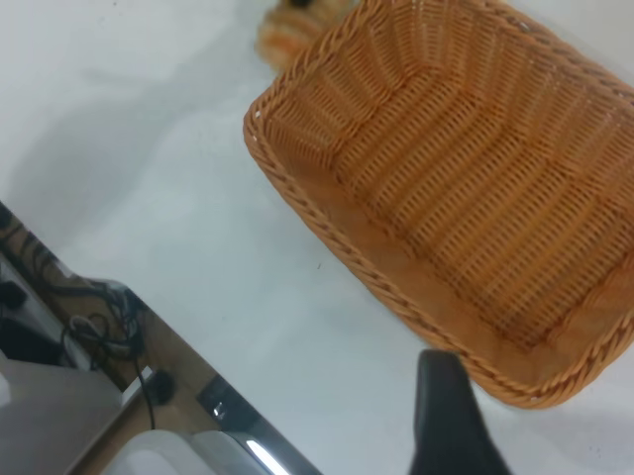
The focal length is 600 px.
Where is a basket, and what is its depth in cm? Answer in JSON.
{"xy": [327, 213], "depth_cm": 42.2}
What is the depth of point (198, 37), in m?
0.594
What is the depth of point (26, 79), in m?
0.641
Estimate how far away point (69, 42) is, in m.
0.638
